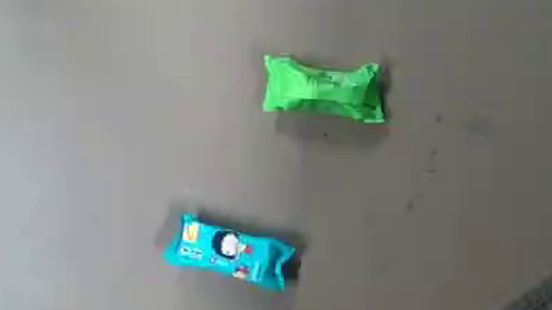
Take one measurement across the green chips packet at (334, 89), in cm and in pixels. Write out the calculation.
Real size ≈ 11.8 cm
Edges: (267, 83), (380, 94)
Size in pixels = √((380 − 267)² + (94 − 83)²) = 114 px
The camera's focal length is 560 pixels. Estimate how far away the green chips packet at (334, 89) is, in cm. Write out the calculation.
Distance = focal length × real size ÷ size in pixels = 560 × 11.8 ÷ 114 = 58.0 cm
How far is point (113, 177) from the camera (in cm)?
61.0
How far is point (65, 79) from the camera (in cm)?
60.3
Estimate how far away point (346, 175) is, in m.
0.598
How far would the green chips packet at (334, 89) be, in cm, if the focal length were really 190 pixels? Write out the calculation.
Distance = focal length × real size ÷ size in pixels = 190 × 11.8 ÷ 114 = 19.7 cm
